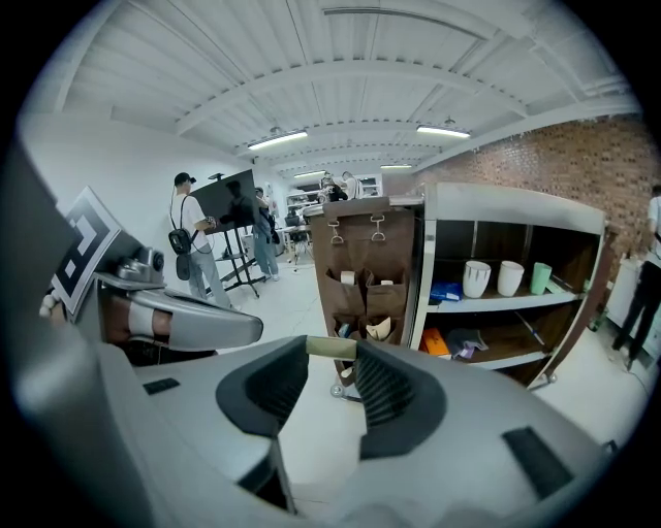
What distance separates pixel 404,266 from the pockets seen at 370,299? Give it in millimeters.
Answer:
126 mm
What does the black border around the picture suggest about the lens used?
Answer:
The rounded black edges and curved lines suggest a very wide fisheye lens.
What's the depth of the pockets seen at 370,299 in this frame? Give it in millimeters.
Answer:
409 mm
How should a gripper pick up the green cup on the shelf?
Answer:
Grip it gently around its sides and lift it straight up before drawing it out, so it doesn't knock its neighbours or the shelf.
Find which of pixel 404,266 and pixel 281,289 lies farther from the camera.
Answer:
Pixel 281,289
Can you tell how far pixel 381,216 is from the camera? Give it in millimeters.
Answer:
325 mm
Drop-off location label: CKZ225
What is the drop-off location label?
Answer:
CKZ225
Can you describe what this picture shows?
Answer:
A gripper's two dark ridged fingers point towards a shelving unit and a brown hanging organiser in a bright white workshop-like room with people in the background.
